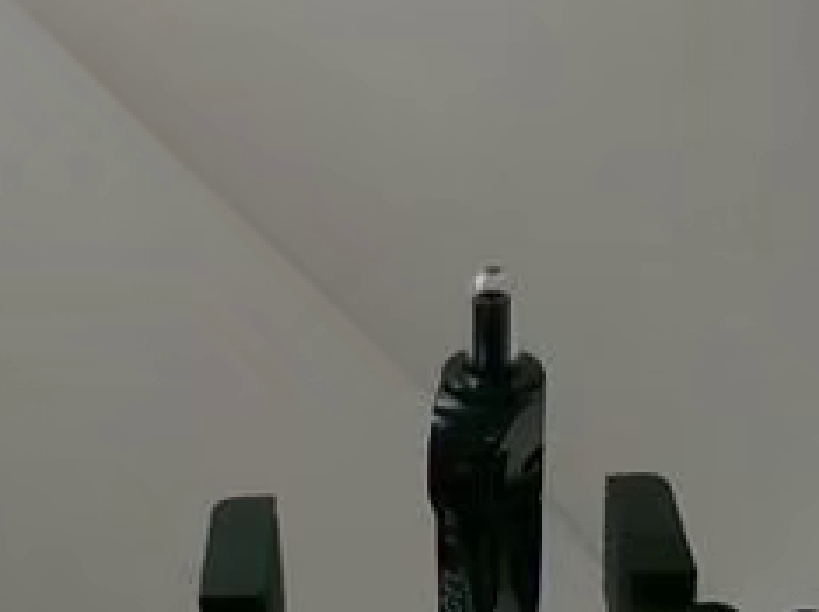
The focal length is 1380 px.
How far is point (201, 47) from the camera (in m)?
0.69
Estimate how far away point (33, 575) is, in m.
0.74
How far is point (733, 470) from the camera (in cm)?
63.2
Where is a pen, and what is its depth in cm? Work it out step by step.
Location: (481, 575)
Edge pixels: (435, 540), (544, 540)
Apparent span = 544 - 435 = 109 px
Real span: about 1.3 cm
Depth = focal length * real span / apparent span = 1380 * 1.3 / 109 = 16.5 cm
